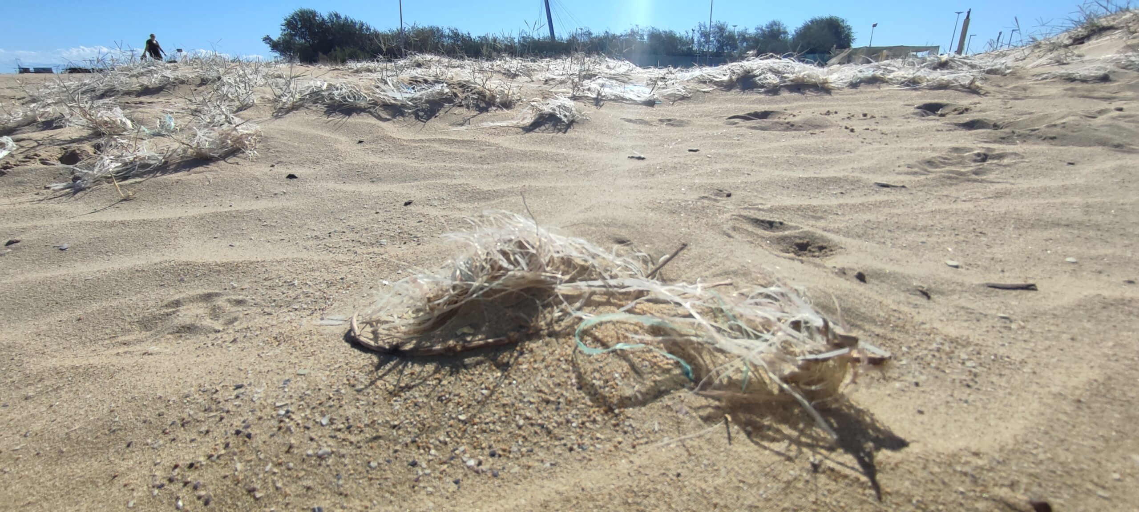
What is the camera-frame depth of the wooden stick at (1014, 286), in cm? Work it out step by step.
Edge pixels: (985, 286), (1037, 287)
Actual span parallel to the image plane ≈ 12.1 cm
Apparent span = √((1037 - 985)² + (287 - 286)²) = 52 px
Focal length ≈ 560 px
Distance from the camera = focal length · actual span / apparent span = 560 · 12.1 / 52 = 130.3 cm
